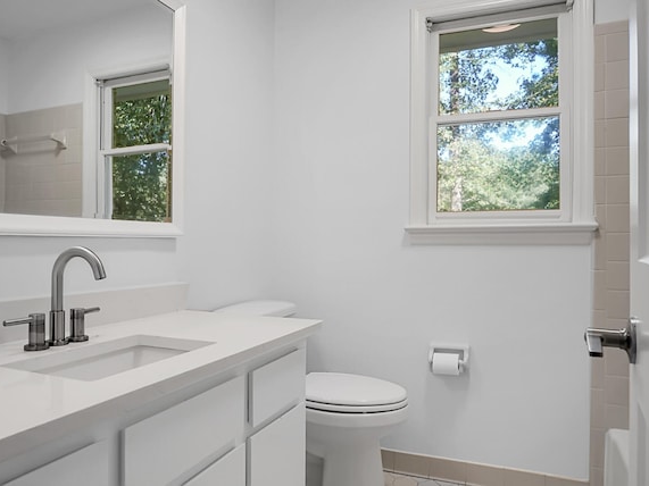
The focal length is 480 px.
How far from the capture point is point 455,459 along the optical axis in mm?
2133

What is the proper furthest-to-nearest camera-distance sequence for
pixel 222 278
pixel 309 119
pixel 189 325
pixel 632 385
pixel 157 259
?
pixel 309 119 → pixel 222 278 → pixel 157 259 → pixel 189 325 → pixel 632 385

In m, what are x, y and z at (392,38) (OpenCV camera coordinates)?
(0.32, -0.97, 2.25)

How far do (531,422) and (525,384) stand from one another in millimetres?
164

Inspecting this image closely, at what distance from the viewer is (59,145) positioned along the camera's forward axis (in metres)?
1.30

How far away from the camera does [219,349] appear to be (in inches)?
42.9

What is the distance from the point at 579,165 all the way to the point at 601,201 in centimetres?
17

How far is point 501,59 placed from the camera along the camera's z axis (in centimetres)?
217

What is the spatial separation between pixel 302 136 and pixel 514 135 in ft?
3.28

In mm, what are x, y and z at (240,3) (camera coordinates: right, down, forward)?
(-389, -1105, 2191)

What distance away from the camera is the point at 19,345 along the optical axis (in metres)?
1.13

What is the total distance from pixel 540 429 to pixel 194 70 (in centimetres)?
205

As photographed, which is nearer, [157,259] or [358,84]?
[157,259]

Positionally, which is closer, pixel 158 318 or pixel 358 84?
pixel 158 318

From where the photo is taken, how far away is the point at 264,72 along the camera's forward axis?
2.39 m

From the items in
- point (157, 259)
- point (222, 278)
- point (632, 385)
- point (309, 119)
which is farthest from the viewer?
point (309, 119)

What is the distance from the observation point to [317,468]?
2.08 metres

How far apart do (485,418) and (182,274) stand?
1433mm

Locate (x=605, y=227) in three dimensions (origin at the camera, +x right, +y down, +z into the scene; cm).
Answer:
(112, -6, 192)

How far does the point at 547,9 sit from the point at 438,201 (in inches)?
36.8

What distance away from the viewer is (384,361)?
88.5 inches

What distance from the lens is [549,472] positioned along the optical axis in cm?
201

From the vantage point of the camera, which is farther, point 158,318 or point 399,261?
point 399,261
